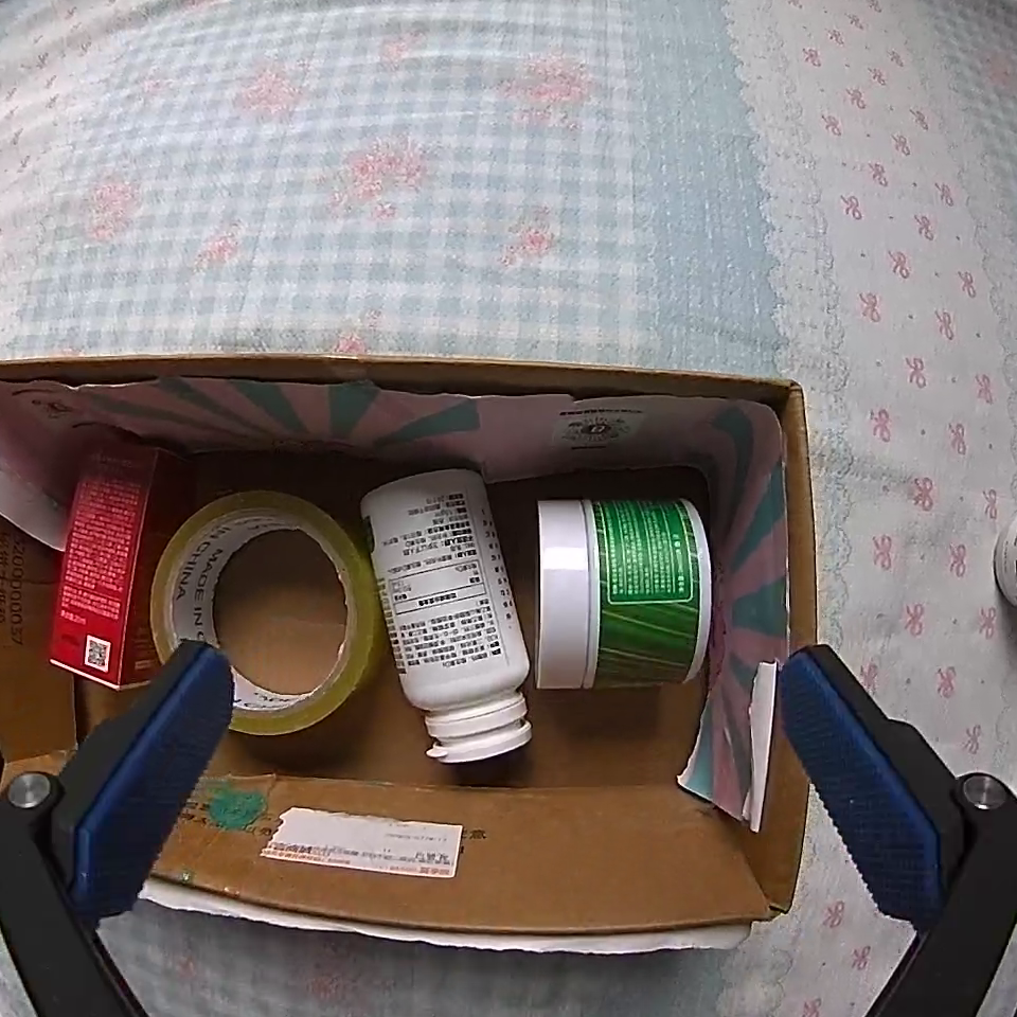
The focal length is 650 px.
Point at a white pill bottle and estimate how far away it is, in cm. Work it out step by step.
Pixel: (448, 601)
Endpoints: (414, 476), (487, 759)
Size in pixels = √((487 - 414)² + (759 - 476)²) = 292 px
Actual size ≈ 10.8 cm
Distance = focal length · actual size / size in pixels = 650 · 10.8 / 292 = 24.0 cm
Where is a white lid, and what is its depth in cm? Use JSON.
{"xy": [564, 594], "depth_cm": 20.3}
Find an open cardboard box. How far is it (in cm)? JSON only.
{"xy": [501, 866], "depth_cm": 18.4}
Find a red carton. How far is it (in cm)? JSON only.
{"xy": [109, 580], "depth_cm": 23.5}
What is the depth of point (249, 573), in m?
0.276
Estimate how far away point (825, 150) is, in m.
0.308
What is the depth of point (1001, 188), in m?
0.300
